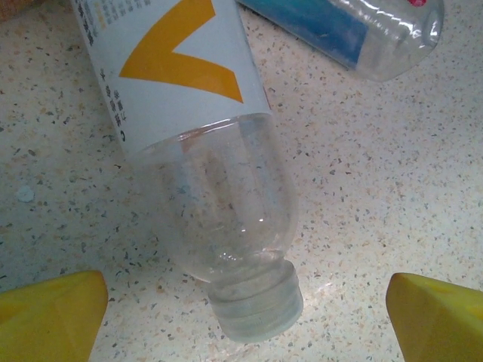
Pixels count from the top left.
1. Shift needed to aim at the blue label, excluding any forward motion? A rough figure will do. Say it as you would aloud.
Right four centimetres, up eight centimetres
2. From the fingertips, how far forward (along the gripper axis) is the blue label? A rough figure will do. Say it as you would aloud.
Twelve centimetres
